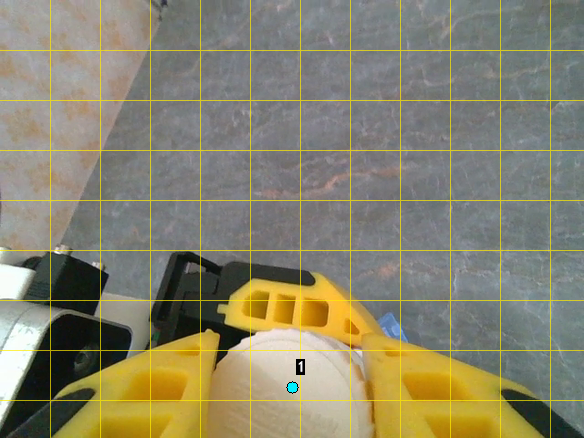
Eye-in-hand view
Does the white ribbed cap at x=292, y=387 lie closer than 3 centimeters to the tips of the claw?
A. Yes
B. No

A

